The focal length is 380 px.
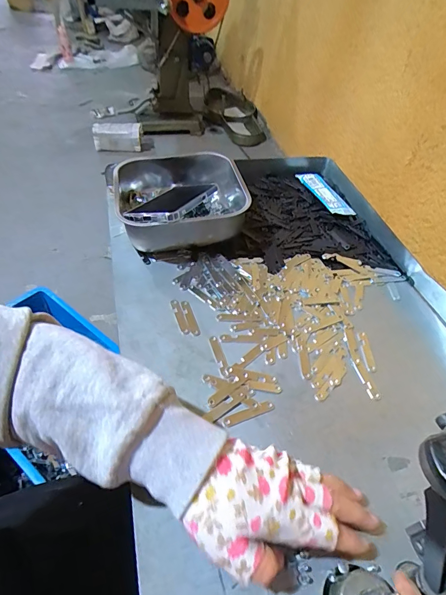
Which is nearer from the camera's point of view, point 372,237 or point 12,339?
point 12,339

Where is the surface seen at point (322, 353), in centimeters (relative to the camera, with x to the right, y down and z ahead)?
(11.2, 6.3, 42.1)

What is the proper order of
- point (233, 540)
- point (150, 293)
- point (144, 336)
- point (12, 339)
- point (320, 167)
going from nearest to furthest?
point (233, 540), point (12, 339), point (144, 336), point (150, 293), point (320, 167)

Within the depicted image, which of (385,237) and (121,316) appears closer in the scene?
(121,316)

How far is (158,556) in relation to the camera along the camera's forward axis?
0.915 ft

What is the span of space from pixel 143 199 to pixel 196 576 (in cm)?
47.5

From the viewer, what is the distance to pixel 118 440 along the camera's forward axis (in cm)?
25.0

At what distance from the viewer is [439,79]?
1.27 m

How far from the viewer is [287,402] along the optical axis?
37.6 cm

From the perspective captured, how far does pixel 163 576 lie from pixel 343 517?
0.455 ft

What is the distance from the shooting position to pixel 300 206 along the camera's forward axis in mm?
600

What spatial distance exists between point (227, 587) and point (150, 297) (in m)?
0.30

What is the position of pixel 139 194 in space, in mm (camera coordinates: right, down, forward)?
(-128, -159, 580)

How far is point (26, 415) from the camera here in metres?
0.26

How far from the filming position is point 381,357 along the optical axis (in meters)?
0.43

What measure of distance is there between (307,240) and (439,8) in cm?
124.8

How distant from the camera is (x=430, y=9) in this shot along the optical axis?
1256 millimetres

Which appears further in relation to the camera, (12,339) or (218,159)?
(218,159)

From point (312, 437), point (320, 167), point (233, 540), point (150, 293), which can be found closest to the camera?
point (233, 540)

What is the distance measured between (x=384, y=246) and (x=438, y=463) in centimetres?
46.9

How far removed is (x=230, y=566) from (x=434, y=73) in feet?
5.18

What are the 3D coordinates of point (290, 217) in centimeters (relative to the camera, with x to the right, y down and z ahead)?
(10.5, -12.5, 58.3)

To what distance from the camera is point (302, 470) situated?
299 millimetres
